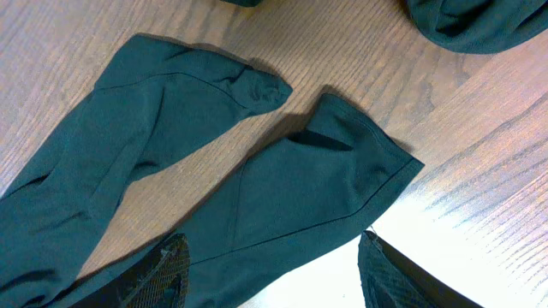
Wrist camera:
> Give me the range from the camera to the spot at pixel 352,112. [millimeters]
249 mm
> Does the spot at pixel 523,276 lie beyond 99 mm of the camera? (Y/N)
Y
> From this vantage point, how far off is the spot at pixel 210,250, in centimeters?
28.3 cm
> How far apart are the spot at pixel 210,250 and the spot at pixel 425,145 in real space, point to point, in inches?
9.0 in
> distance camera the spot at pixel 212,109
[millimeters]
271 mm
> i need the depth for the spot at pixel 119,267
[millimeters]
314 mm
